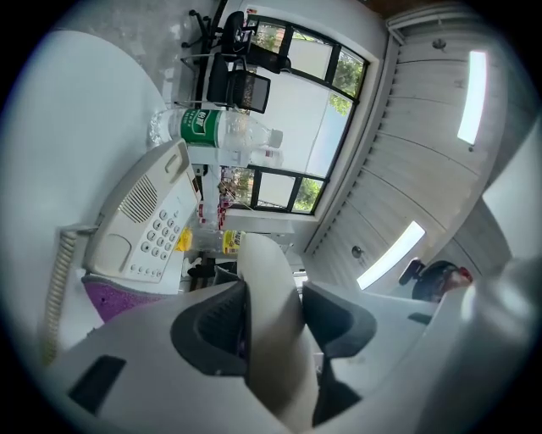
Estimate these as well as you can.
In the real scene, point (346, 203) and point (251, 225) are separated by two hundred five centimetres, point to point.
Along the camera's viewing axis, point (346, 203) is two hundred fifty-three centimetres out.
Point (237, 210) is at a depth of two hundred sixty-three centimetres.
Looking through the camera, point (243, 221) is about two hundred forty-two centimetres away.
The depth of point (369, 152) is one hundred ninety-one centimetres.
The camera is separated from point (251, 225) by two hundred thirty-eight centimetres.
